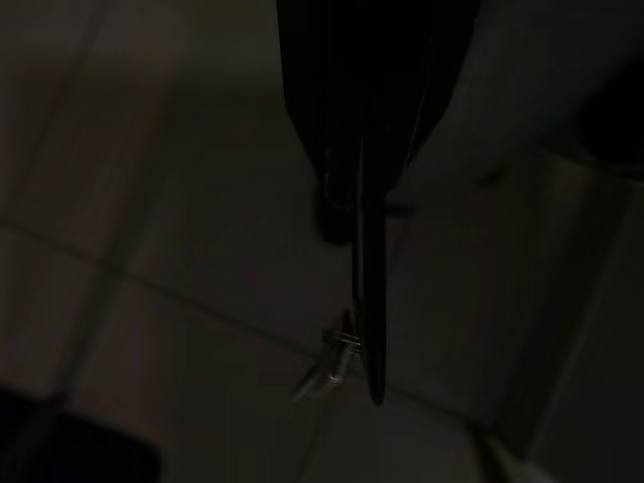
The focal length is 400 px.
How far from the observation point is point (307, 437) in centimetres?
66.0

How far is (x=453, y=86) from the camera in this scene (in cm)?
7.1

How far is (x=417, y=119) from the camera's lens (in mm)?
74
